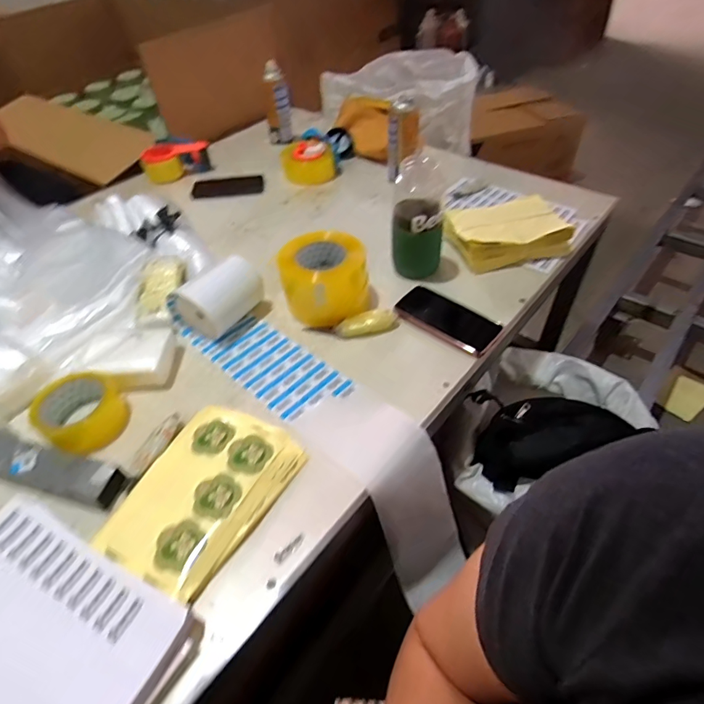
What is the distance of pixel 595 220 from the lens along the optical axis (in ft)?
2.87

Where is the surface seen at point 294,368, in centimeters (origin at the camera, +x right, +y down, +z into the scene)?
(-8.3, 2.4, 66.0)

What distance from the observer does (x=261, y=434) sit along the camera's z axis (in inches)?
22.24

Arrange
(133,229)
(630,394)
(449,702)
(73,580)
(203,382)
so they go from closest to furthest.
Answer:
1. (449,702)
2. (73,580)
3. (203,382)
4. (630,394)
5. (133,229)

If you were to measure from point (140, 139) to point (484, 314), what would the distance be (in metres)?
0.97

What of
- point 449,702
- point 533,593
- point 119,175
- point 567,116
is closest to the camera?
point 533,593

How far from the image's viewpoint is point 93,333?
0.69 m

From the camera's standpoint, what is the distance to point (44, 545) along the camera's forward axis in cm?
46.8

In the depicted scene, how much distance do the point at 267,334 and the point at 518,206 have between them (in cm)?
49.7

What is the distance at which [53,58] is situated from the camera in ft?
5.62

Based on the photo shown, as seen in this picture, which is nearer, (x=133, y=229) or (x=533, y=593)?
(x=533, y=593)

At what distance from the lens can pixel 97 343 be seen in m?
0.67

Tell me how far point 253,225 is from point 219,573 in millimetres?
659

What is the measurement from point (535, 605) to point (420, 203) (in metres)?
0.61

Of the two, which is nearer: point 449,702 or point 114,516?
point 449,702

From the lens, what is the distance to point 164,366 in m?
0.65

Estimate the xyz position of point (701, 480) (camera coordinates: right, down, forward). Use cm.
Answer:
(14.8, 5.5, 19.2)

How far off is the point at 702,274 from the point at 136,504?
1819mm

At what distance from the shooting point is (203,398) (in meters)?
0.63

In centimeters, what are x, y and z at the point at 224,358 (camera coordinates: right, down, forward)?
(-19.3, 1.0, 68.5)

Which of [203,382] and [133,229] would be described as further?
[133,229]

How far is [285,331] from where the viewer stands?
712 millimetres

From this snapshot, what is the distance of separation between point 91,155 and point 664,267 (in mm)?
1792
